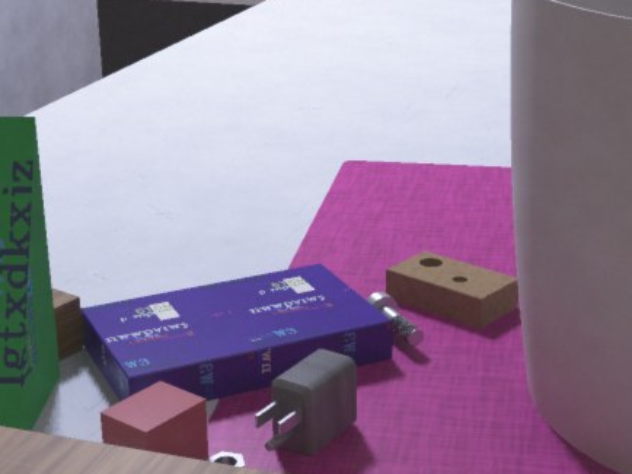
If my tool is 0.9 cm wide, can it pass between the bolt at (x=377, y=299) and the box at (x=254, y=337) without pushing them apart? No.
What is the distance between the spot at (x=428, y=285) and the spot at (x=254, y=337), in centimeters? 12.6
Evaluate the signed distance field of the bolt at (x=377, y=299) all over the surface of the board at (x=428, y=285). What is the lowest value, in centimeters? 2.3
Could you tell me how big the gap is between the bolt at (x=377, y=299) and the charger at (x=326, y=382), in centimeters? 7.7
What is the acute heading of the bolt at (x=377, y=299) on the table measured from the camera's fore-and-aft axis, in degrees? 25
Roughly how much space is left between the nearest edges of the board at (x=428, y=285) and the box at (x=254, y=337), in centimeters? 3.5
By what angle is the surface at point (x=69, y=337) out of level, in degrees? 90
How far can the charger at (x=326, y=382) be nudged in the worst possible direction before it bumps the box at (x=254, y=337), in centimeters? 3.5
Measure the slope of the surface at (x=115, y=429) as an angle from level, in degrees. 89
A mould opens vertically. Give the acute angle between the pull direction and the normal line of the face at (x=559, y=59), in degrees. 89
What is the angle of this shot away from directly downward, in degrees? 69
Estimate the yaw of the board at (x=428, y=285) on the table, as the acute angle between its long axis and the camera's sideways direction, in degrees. 42
